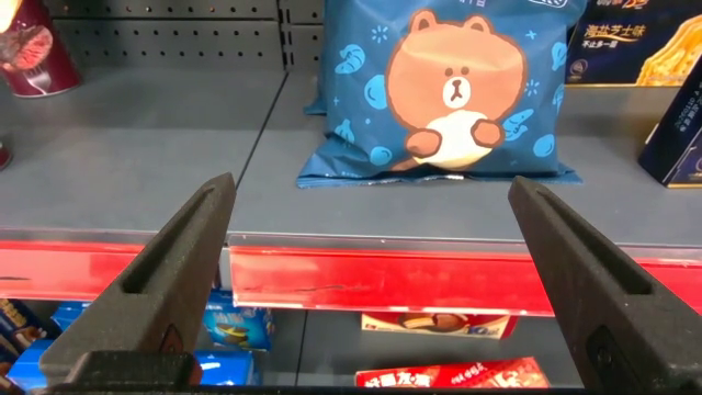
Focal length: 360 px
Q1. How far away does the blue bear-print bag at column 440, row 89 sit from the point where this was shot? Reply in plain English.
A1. Close to 265 millimetres.

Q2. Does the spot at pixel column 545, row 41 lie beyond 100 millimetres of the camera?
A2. Yes

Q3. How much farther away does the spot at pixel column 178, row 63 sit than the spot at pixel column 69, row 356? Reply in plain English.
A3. 406 millimetres behind.

